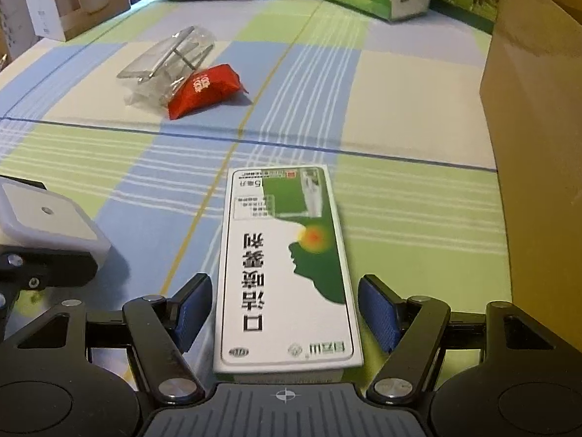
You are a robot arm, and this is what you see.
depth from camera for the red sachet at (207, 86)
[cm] Estimated at 28.6 cm.
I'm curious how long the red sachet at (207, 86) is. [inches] close to 2.4 in
